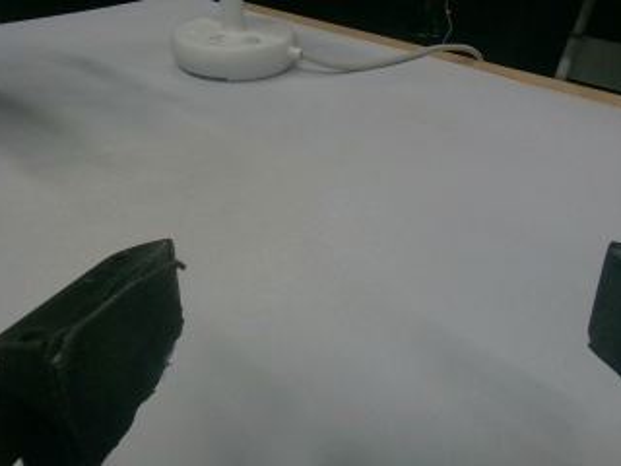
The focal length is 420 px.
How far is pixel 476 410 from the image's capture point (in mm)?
148

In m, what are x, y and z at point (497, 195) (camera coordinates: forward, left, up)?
(0.252, -0.116, 0.023)

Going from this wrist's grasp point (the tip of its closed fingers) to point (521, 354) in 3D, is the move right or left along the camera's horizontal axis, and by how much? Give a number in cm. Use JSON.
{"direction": "right", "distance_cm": 6.9}

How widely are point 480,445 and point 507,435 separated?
11mm

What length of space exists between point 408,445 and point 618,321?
0.295ft

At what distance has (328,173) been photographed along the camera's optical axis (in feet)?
0.879

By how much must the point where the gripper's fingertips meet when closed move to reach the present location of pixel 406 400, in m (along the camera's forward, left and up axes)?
(0.040, -0.018, -0.055)

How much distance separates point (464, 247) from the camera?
0.706ft

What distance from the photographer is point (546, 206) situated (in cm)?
24.3

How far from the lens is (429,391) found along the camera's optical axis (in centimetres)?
15.4

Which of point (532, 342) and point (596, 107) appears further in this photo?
point (596, 107)

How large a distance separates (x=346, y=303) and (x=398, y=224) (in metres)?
0.065

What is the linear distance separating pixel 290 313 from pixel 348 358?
0.033 m

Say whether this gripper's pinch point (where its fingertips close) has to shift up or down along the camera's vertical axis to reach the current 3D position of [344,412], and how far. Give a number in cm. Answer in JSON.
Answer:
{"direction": "down", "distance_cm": 5.7}

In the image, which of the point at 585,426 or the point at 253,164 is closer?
the point at 585,426

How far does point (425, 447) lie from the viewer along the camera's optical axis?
0.454 feet

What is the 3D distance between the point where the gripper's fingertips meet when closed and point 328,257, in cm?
9.9

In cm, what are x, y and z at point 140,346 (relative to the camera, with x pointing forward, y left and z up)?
(7.8, 3.0, -2.0)

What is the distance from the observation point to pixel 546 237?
0.222m

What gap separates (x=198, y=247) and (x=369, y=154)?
135 millimetres

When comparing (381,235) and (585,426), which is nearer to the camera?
(585,426)

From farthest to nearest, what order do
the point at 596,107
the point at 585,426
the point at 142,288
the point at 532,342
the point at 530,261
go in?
the point at 596,107
the point at 530,261
the point at 532,342
the point at 585,426
the point at 142,288

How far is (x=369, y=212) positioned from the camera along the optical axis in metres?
0.238

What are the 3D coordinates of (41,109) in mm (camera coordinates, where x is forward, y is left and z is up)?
(330, 201, 93)

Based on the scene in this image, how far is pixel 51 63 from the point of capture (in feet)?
1.324

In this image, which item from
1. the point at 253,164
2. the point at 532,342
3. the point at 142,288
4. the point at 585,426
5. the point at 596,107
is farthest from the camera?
the point at 596,107

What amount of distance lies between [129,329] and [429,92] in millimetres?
360
